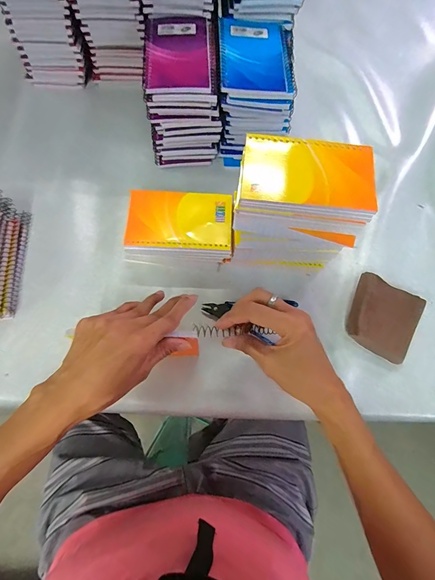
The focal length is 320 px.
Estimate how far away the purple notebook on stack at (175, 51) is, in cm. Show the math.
Endpoints: (179, 16), (179, 94)
True size ≈ 10.1 cm
Apparent size = 94 - 16 = 78 px
Depth = focal length · true size / apparent size = 320 · 10.1 / 78 = 41.4 cm
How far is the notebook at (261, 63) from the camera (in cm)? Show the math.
Endpoints: (256, 22), (256, 98)
True size ≈ 10.0 cm
Apparent size = 98 - 22 = 76 px
Depth = focal length · true size / apparent size = 320 · 10.0 / 76 = 42.1 cm
